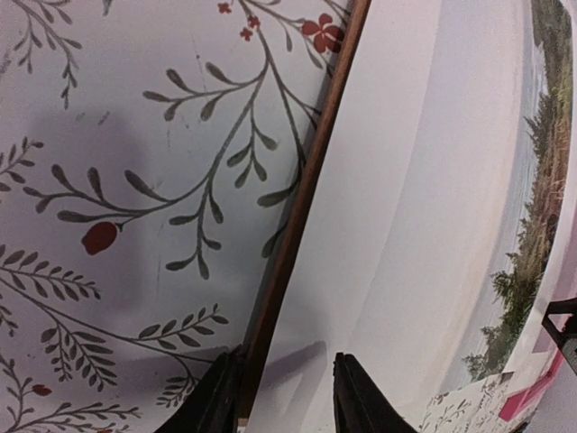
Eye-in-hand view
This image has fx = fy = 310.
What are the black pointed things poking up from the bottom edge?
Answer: They look like the fingers of the robot's or hand-held gripper.
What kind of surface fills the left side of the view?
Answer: A pale surface with a leafy vine print
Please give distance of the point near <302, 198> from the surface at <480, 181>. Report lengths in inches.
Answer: 4.1 in
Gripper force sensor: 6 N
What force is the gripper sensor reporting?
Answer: The gripper force sensor reports 6 N.
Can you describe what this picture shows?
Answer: A close-up view past dark gripper fingers shows a thin brown strip running between a pale surface with leafy vine patterns and a smooth white area, with a strip of greenery and some pink at the right.
